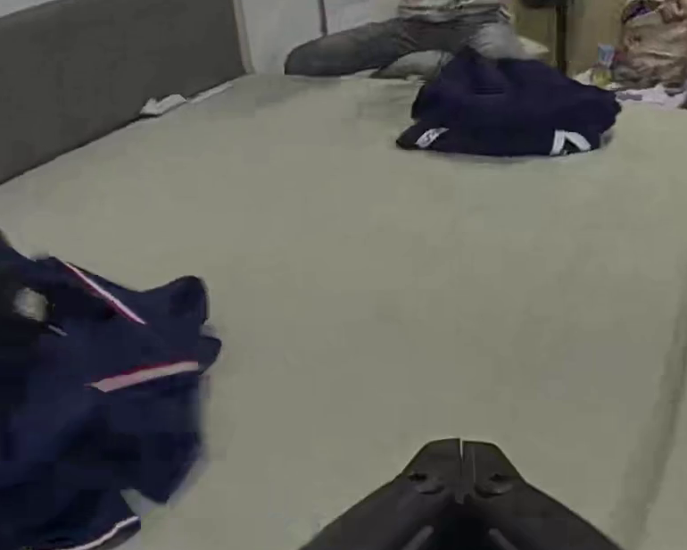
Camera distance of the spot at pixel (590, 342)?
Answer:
About 0.37 m
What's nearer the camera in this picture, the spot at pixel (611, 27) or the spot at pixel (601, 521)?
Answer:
The spot at pixel (601, 521)
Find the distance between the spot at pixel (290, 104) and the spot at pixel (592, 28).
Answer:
About 1.29 m
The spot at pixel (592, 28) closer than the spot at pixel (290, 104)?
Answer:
Nope
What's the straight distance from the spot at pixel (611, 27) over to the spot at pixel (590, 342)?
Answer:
About 1.76 m
